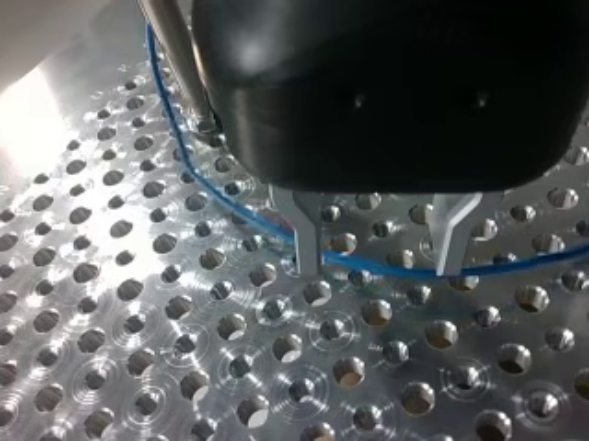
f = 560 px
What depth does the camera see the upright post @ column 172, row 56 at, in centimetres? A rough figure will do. Roughly 21 centimetres.
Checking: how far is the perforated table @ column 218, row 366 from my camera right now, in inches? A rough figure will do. Looks like 7 inches.
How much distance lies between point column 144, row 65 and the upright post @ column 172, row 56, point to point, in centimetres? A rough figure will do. Just about 7 centimetres.
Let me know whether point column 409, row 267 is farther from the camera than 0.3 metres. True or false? False
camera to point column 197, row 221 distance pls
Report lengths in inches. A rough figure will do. Looks like 8 inches.
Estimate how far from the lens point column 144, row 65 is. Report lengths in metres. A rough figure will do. Approximately 0.27 metres.
